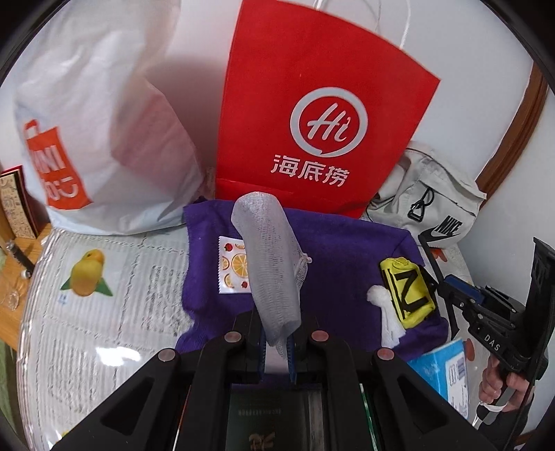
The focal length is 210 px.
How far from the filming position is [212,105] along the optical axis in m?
0.248

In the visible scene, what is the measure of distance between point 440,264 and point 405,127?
1.077 feet

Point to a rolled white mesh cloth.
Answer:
(271, 264)

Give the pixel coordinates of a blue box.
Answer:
(447,368)

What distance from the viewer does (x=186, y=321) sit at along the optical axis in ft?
0.641

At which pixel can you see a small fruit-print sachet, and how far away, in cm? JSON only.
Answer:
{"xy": [231, 267], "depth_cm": 22.6}

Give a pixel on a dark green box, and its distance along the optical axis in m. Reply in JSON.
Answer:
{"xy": [274, 420], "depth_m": 0.112}

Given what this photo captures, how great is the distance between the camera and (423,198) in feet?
0.959

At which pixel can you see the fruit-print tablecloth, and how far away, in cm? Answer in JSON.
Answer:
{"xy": [104, 312], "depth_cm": 16.8}

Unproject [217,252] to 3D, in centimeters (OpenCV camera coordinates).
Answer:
(-6.1, 1.3, 22.4)

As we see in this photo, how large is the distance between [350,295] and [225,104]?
26.8 cm

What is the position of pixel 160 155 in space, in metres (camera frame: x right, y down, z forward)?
(-0.109, -0.082, 0.170)

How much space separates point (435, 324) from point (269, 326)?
30.6 cm

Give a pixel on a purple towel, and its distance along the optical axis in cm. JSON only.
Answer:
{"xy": [340, 264], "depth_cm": 28.6}

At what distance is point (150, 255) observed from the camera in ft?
0.738

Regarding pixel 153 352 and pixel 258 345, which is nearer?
pixel 258 345

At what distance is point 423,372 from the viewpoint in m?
0.179

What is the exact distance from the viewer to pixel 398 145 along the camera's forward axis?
21.3 centimetres

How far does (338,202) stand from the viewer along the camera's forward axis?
28.8cm

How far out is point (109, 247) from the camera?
0.211 m

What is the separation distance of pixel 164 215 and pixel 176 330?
12.8cm

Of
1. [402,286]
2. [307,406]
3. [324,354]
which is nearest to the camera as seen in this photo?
[324,354]

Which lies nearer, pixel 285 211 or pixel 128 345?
pixel 128 345
